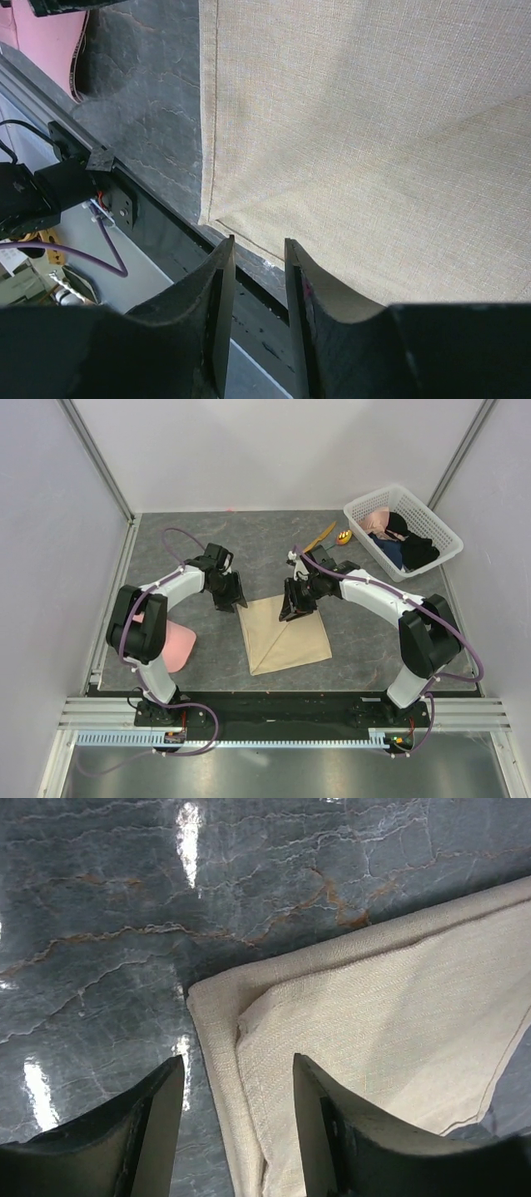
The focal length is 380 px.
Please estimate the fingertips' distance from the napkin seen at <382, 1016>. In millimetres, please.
95mm
